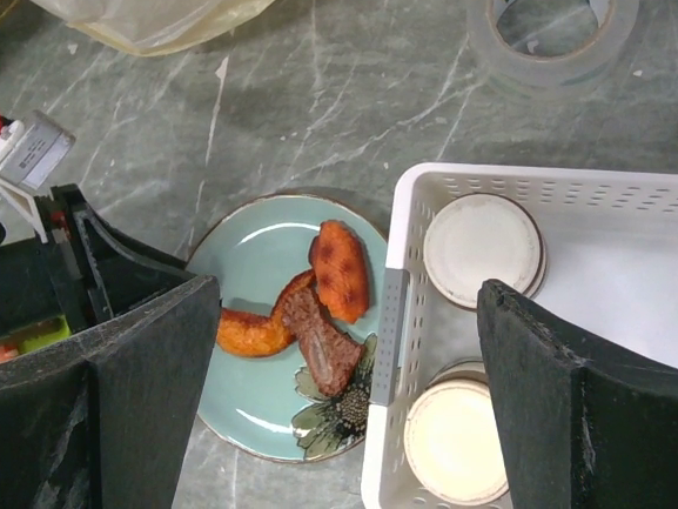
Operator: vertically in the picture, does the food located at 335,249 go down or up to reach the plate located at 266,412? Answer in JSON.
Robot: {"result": "down"}
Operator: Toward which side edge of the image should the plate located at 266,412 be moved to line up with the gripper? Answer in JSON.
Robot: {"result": "right"}
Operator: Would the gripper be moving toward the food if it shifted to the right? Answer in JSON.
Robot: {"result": false}
